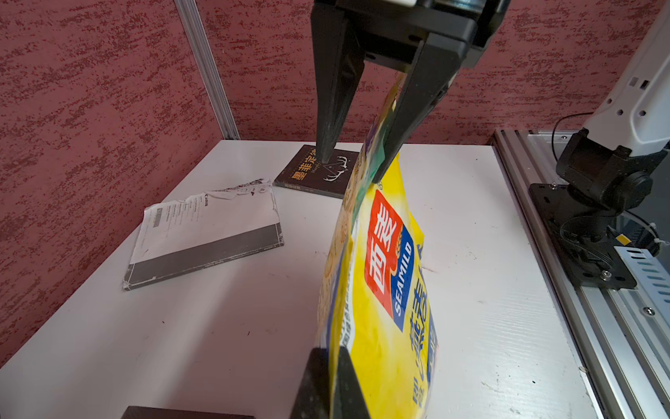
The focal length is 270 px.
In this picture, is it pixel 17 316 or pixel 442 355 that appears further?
pixel 17 316

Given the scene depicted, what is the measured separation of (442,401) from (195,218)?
47.4cm

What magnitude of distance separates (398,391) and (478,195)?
0.444 meters

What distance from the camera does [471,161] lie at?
23.18 inches

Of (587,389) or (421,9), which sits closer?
(421,9)

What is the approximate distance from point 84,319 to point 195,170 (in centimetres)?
36.4

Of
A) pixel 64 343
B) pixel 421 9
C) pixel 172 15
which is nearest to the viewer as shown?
pixel 421 9

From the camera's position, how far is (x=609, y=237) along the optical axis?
42.5cm

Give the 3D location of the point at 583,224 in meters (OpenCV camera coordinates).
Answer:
(0.354, 0.020, 0.393)

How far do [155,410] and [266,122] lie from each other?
666mm

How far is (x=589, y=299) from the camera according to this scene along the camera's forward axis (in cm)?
35.4

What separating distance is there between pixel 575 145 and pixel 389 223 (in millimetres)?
329

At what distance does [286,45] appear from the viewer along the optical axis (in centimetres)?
64.6

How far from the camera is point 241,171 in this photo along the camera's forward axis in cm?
64.1

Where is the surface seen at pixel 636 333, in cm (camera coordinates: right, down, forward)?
(34.9, 13.4, 32.2)

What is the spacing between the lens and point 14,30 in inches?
13.83

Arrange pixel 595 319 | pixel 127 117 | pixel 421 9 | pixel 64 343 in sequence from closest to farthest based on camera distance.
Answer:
pixel 421 9
pixel 595 319
pixel 64 343
pixel 127 117

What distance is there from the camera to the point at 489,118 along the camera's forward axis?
65.6 cm

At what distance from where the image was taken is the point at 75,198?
0.440m

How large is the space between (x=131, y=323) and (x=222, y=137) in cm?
55.8

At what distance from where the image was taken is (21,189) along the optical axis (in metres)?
0.373

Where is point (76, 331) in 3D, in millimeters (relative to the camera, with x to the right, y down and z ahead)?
(-370, 163, 381)
